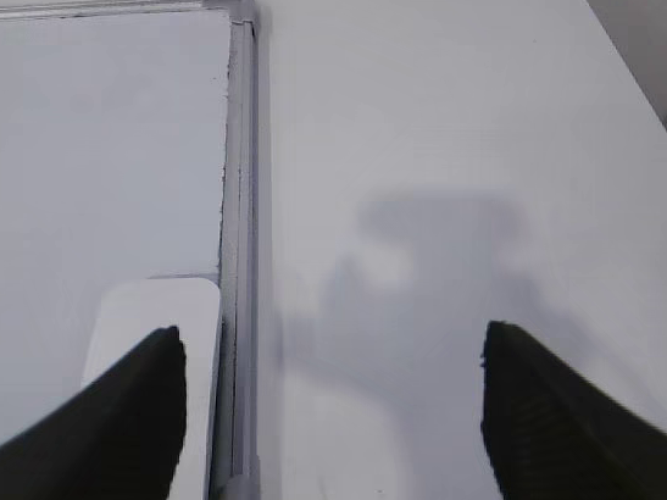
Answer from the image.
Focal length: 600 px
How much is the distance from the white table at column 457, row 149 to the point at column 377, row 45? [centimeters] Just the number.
12.8
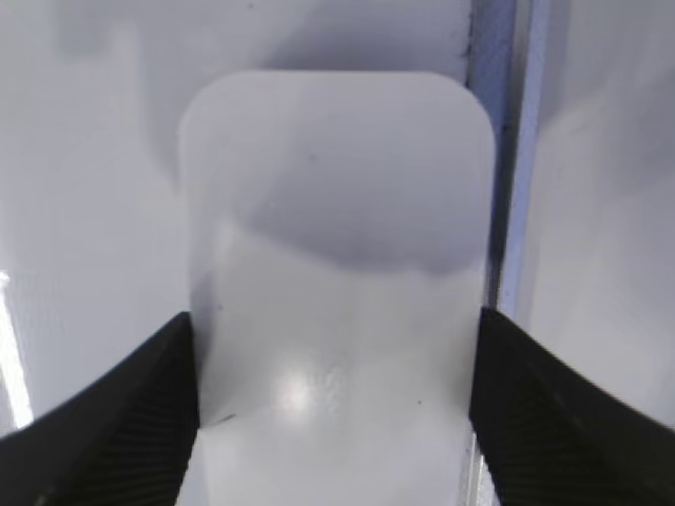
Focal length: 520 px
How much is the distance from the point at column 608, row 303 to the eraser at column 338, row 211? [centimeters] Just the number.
11.1
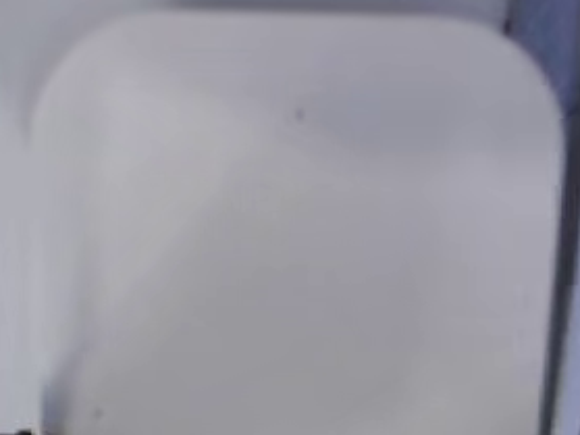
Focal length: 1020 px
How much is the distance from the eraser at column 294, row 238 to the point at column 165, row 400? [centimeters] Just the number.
2.6
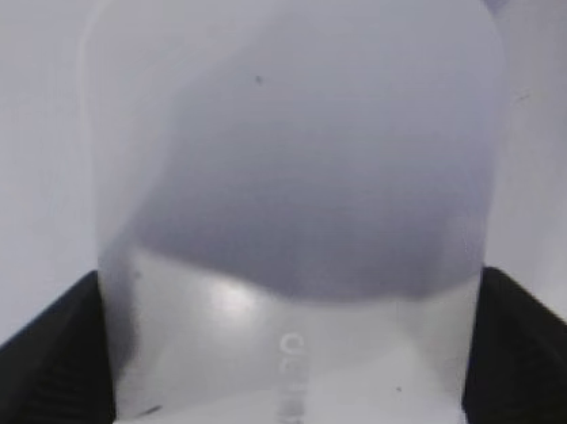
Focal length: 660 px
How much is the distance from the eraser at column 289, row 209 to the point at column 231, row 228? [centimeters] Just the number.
0.9
